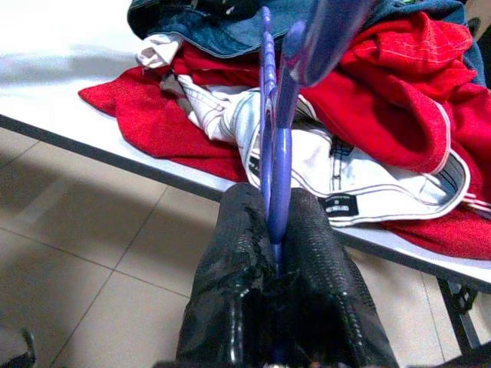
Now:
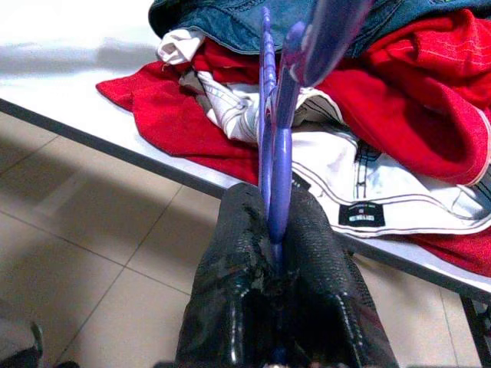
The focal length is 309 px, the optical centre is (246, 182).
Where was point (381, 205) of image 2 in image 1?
[355, 196]
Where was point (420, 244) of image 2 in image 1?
[391, 230]
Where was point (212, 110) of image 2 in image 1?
[193, 113]
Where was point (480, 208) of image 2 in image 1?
[444, 194]
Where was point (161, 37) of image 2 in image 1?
[141, 39]
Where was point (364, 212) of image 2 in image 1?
[339, 203]
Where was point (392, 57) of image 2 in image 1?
[358, 57]
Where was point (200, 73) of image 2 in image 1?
[180, 76]
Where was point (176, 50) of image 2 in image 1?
[155, 54]
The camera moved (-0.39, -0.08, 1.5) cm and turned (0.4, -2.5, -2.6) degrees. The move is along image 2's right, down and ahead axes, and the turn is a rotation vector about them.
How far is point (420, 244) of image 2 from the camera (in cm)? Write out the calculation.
Match in image 1: (391, 230)
Lens distortion: small
Corrected for the turn = (391, 230) rotated by (-0.4, 2.5, 2.6) degrees = (406, 240)
Parallax in x = 406 - 420 = -14 px
Pixels from centre = 406 - 246 = 160 px
Depth = (focal length * move right - pixels from centre * move ahead) / parallax = (309 * (-0.39) - 160 * 1.5) / (-14) = (-120.51 - 240) / (-14) = -360.51 / (-14) = 25.8 cm
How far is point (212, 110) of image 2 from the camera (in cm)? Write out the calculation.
Match in image 1: (193, 113)
Lens distortion: small
Corrected for the turn = (193, 113) rotated by (-0.4, 2.5, 2.6) degrees = (210, 114)
Parallax in y = 114 - 110 = 4 px, too small to triangulate
Estimated depth ~ 31.0 cm
